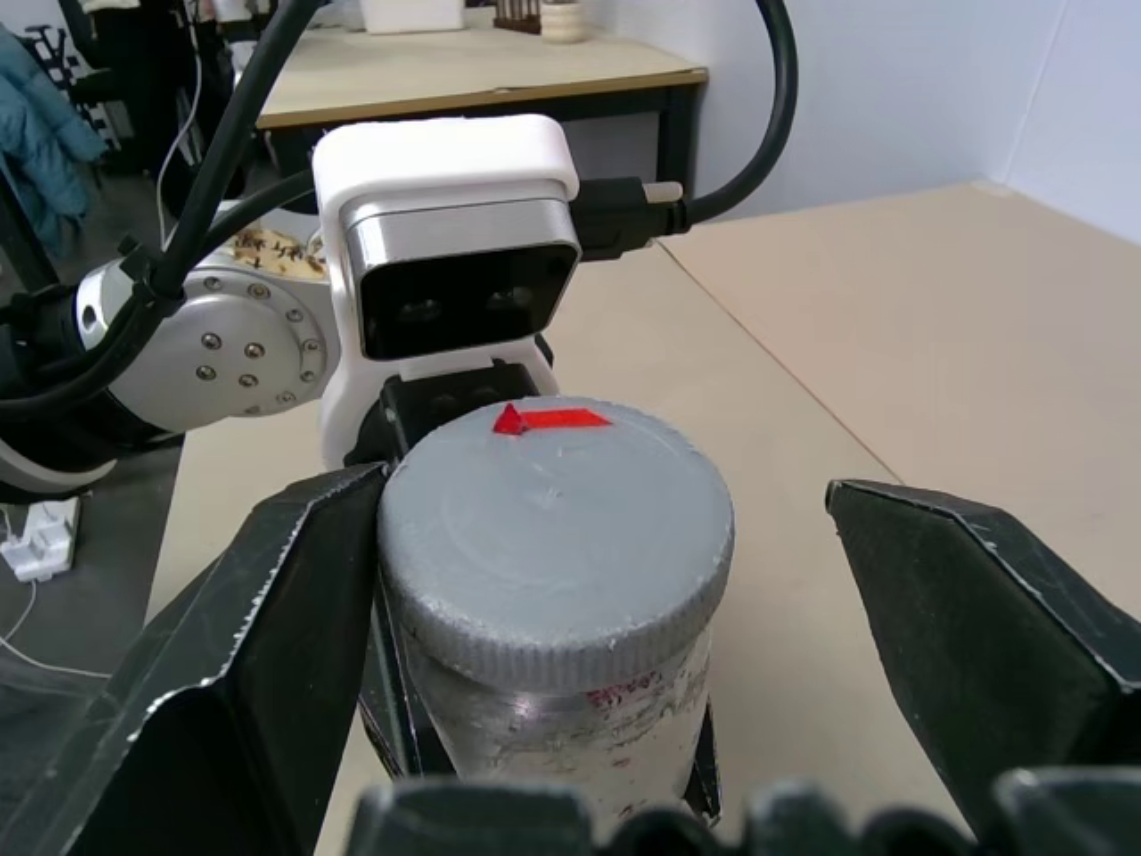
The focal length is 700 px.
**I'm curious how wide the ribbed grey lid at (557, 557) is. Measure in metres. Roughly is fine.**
0.04m

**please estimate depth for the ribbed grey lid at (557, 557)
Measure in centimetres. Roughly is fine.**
8cm

